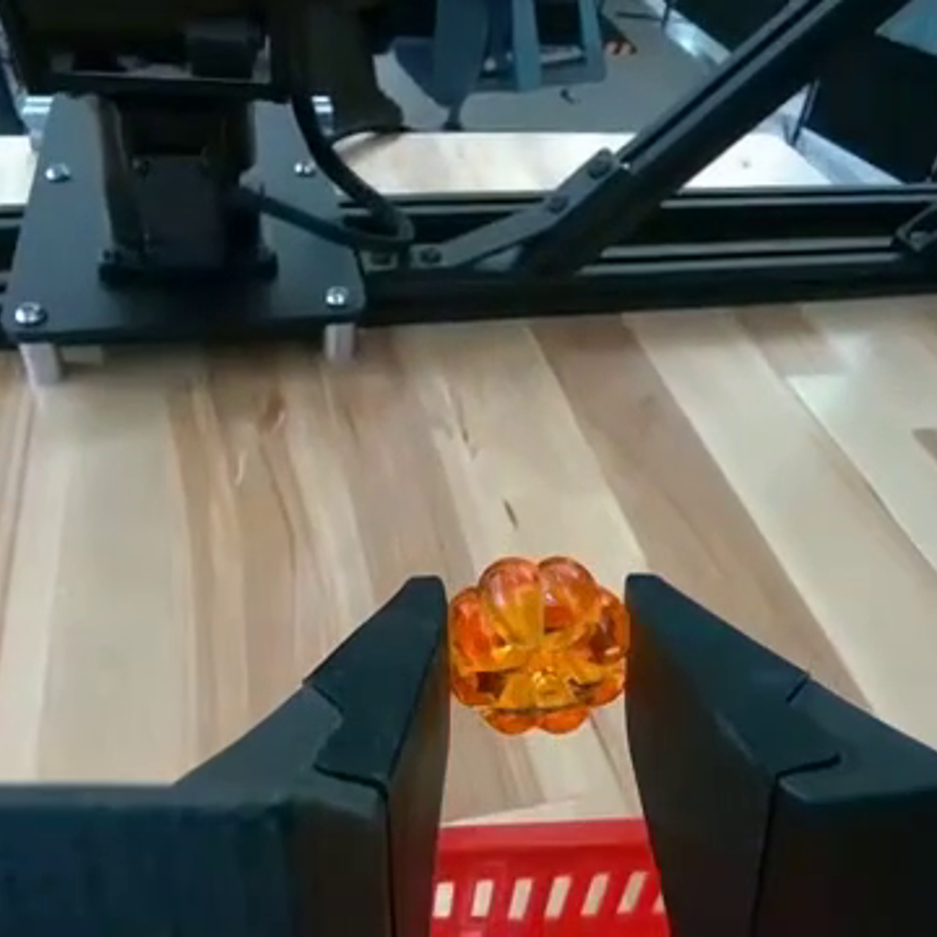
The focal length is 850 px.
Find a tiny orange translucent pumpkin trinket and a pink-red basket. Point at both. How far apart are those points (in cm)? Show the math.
Tiny orange translucent pumpkin trinket: pixel (537, 623), depth ≈ 10.4 cm
Pink-red basket: pixel (537, 881), depth ≈ 14.9 cm
Difference across the image ≈ 5.4 cm
Depth difference = 14.9 - 10.4 = 4.5 cm
Total distance = √(difference across the image² + depth difference²) = √(5.4² + 4.5²) = 7.0 cm
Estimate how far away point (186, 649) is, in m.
0.231
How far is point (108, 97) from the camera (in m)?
0.268
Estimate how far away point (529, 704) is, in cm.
10.6
